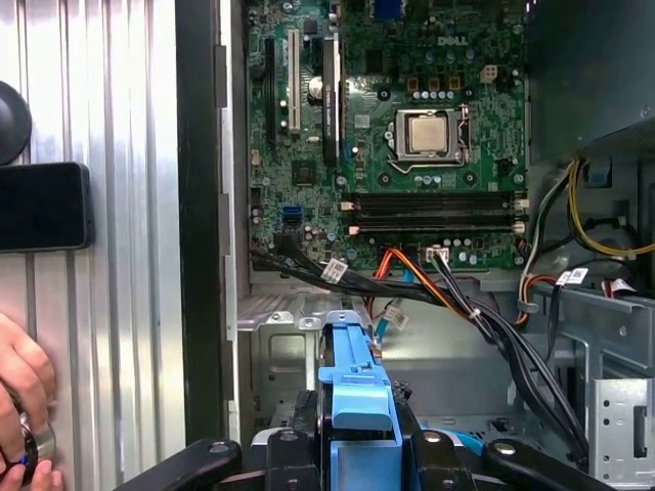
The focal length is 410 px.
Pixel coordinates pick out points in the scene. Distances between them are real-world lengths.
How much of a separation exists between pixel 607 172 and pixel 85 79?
1.602 feet

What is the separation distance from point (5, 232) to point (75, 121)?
0.121 meters

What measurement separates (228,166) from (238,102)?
0.152m

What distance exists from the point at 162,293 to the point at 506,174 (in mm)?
330

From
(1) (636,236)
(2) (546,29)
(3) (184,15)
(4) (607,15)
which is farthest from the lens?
(1) (636,236)

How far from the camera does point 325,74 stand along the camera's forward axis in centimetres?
28.8

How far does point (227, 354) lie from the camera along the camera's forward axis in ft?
0.687

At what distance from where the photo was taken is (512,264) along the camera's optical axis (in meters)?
0.359

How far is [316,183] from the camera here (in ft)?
1.168

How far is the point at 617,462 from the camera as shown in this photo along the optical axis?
0.708ft

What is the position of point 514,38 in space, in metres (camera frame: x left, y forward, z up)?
(-0.165, 0.353, 0.187)

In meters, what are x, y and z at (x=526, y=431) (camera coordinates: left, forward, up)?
(-0.180, 0.363, -0.164)

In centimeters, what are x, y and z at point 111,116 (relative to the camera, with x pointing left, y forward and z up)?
(20.2, 37.4, 12.5)

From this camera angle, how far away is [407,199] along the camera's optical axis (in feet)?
1.155

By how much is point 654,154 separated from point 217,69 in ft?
1.179

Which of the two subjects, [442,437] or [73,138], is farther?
[73,138]

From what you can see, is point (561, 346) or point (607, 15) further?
point (561, 346)

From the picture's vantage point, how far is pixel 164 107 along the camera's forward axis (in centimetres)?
37.3

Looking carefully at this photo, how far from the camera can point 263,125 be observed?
35.5cm

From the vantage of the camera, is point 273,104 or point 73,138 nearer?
point 273,104

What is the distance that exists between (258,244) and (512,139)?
0.242 m

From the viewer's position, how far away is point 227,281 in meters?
0.209

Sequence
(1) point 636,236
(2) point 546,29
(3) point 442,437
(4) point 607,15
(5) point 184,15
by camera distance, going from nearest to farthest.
(3) point 442,437
(5) point 184,15
(4) point 607,15
(2) point 546,29
(1) point 636,236
